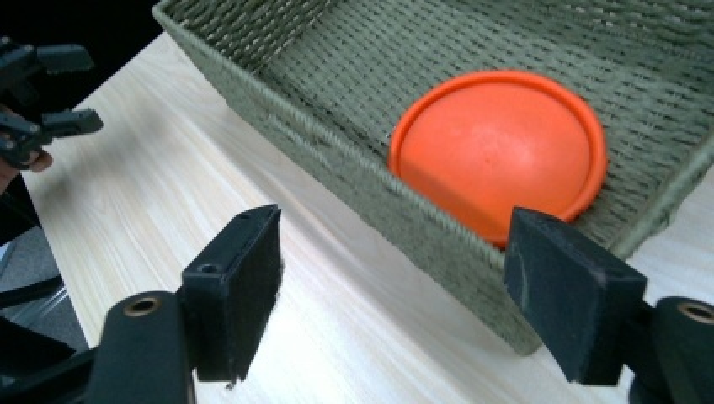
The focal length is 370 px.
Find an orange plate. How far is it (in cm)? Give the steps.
Pixel: (495, 152)
Endpoints: (428, 94), (585, 208)
Span in pixels = sqrt((585 - 428)^2 + (208 - 94)^2) = 194 px
Physical span ≈ 14.4 cm
Distance = focal length * physical span / span in pixels = 370 * 14.4 / 194 = 27.5 cm
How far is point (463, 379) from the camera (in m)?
0.23
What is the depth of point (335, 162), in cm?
21.4
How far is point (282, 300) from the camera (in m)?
0.29
